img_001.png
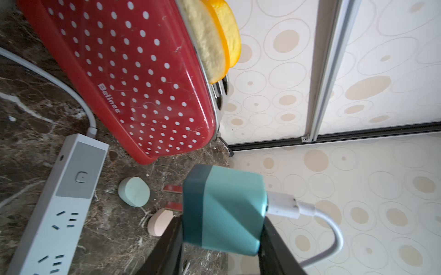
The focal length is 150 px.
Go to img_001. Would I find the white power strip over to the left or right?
left
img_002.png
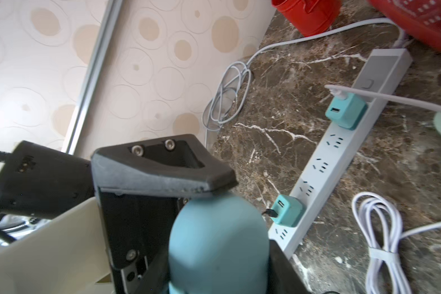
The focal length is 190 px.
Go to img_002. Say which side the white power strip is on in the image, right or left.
right
